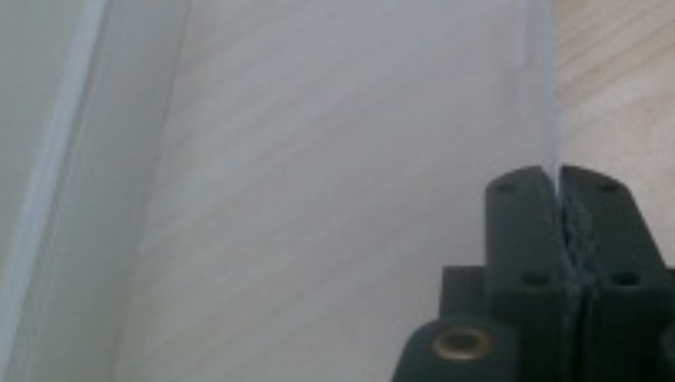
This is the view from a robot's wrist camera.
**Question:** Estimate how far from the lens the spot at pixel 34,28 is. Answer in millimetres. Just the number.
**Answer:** 145

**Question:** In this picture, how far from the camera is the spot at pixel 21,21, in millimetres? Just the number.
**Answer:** 146

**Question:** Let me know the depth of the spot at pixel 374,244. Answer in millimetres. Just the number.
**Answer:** 124

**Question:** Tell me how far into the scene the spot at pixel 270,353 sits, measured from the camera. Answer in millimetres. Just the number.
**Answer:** 120

